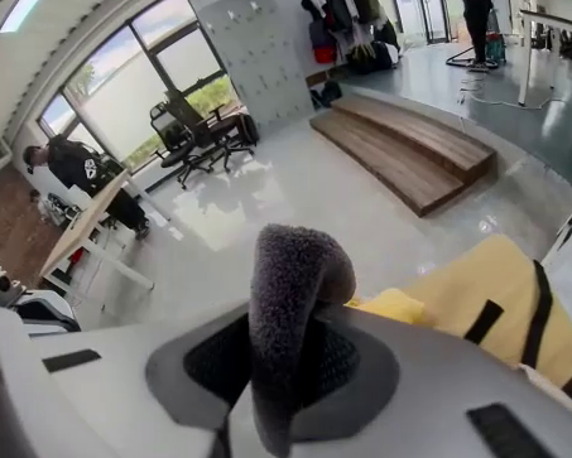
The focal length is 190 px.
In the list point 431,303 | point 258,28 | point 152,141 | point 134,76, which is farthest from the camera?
point 152,141

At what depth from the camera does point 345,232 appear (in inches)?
45.56

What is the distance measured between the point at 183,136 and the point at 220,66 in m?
1.24

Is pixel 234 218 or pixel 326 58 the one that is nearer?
pixel 234 218

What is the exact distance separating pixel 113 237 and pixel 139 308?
130.7cm

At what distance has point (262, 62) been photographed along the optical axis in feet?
5.93

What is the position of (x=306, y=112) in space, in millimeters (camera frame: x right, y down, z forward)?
(303, -1651, 2415)

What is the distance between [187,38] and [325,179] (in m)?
2.88

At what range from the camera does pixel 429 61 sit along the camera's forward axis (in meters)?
1.69

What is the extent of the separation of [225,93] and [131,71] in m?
1.54

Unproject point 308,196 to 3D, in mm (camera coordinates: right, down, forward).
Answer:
(178, -252, 1457)

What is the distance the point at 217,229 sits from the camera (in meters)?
1.62

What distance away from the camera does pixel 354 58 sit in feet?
6.53

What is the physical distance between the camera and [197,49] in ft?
6.23

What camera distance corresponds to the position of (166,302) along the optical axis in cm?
130.8

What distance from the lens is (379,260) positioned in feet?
3.19

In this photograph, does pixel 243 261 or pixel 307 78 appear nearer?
pixel 243 261

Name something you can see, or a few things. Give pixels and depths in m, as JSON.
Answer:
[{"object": "cloth", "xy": [298, 269], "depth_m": 0.070}]
